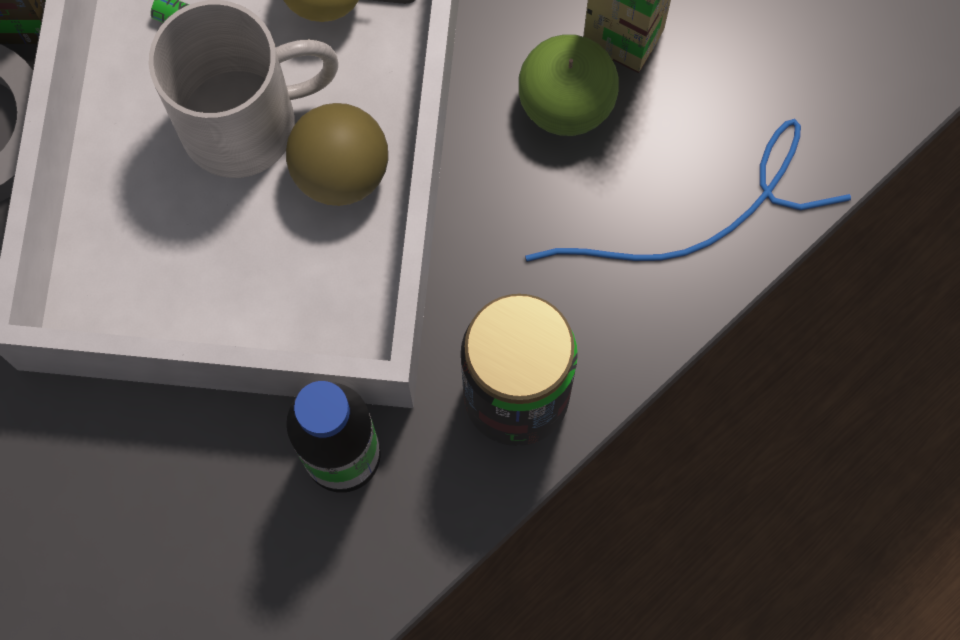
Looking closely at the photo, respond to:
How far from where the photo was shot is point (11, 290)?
3.548 feet

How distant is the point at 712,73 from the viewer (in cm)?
119.6

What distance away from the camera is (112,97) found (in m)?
1.191

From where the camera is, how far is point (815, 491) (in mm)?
2034

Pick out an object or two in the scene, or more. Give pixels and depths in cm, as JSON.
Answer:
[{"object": "ball", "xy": [337, 154], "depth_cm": 111.1}]

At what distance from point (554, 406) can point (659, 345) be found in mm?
131

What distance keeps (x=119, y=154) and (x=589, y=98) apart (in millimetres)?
318

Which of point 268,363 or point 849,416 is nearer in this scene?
point 268,363

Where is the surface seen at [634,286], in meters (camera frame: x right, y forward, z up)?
(0.102, 1.158, 0.022)

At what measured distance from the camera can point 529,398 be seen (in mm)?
1005

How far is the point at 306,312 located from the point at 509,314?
18.8cm

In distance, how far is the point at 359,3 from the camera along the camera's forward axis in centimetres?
120.8

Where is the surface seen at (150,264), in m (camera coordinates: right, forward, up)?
(-0.218, 1.160, 0.037)

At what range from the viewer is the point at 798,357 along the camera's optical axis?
2.075 m

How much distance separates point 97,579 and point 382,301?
0.833 ft

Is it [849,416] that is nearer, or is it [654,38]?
[654,38]

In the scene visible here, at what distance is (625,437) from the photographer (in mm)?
2052
